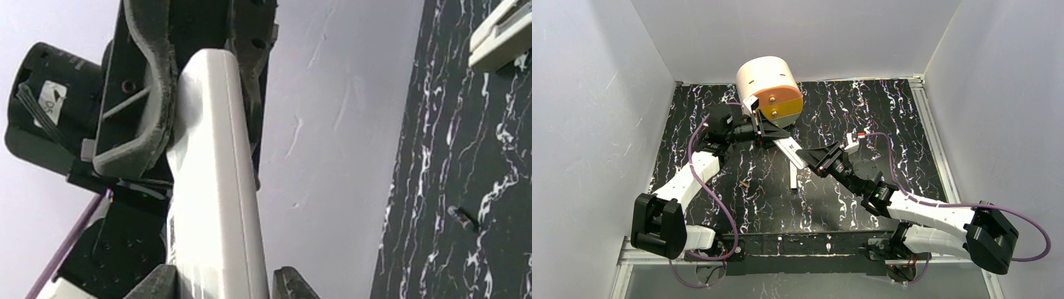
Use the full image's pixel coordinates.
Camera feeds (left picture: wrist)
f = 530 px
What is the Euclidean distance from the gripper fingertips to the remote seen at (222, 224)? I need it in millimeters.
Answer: Around 19 millimeters
